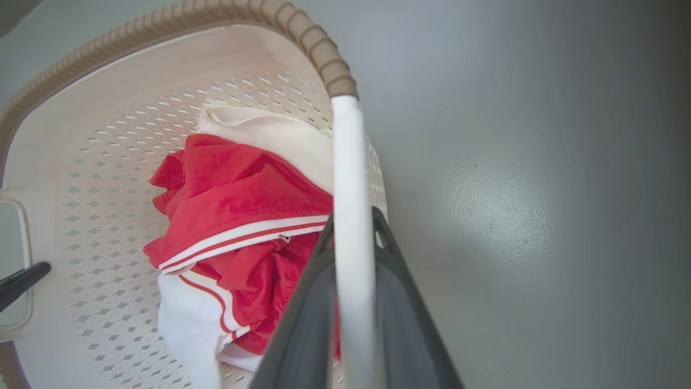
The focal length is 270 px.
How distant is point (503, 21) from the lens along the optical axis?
196 mm

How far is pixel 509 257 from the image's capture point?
0.626 feet

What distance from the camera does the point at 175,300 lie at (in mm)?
207

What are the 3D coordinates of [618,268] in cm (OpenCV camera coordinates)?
(18.1, 5.1, 16.8)

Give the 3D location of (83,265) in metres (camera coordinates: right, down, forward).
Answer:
(-0.223, 0.062, 0.214)

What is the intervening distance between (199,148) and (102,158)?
0.309ft

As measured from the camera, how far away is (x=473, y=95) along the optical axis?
20.2 centimetres

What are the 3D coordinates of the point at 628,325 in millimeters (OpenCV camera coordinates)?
(188, 89, 165)

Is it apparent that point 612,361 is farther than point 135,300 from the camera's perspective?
No

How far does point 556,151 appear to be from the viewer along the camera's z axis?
0.182 m

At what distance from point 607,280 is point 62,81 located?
356mm

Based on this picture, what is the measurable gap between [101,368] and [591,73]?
425 millimetres

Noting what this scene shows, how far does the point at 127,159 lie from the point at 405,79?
0.248 metres

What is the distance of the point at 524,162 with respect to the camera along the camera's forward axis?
18.9 cm

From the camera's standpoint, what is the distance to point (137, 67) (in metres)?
0.143

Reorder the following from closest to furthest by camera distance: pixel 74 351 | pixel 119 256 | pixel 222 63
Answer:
pixel 222 63, pixel 74 351, pixel 119 256

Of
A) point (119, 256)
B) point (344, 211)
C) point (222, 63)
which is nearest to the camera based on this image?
point (344, 211)

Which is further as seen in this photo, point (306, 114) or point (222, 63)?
point (306, 114)

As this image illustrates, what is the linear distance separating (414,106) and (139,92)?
0.197 meters

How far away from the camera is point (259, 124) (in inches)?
7.79

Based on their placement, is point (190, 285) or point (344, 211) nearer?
point (344, 211)

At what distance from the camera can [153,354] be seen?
0.710 feet
